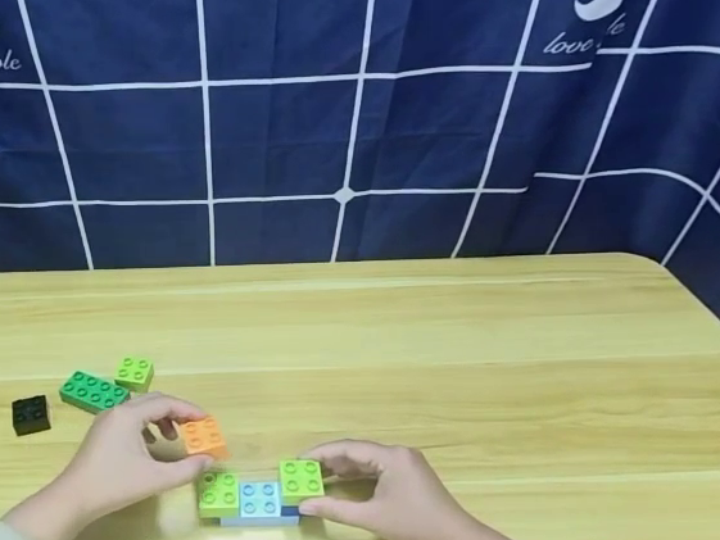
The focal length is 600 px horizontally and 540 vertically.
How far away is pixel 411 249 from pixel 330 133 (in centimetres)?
22.4

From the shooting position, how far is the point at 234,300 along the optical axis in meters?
0.673

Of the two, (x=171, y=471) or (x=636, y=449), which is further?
(x=636, y=449)

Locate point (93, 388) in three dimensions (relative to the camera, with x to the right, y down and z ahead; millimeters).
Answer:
(-256, 129, 544)

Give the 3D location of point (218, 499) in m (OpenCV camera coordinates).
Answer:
(-0.109, 0.199, 0.460)

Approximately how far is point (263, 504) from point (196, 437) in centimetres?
8.8

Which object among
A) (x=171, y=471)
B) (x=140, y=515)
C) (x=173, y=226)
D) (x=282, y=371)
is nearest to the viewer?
(x=171, y=471)

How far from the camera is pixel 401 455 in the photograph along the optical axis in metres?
0.468

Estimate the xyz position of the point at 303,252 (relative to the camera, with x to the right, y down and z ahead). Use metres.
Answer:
(-0.071, -0.025, 0.759)

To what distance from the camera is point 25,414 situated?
0.512 meters

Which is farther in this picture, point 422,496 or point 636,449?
point 636,449

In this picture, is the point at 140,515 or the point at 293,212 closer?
the point at 140,515

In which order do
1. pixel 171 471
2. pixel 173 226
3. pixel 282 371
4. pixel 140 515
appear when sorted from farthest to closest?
1. pixel 173 226
2. pixel 282 371
3. pixel 140 515
4. pixel 171 471

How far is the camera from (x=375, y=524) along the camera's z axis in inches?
18.01

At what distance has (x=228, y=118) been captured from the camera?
594 millimetres

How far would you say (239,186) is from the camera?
0.656 m

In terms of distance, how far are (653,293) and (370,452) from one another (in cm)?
49.5

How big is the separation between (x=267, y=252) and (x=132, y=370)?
10.05 inches

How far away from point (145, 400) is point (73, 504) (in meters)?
0.097

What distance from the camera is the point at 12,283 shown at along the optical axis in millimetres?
666

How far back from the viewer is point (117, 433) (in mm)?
414

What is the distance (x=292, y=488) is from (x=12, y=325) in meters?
0.366

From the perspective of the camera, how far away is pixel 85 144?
22.72 inches
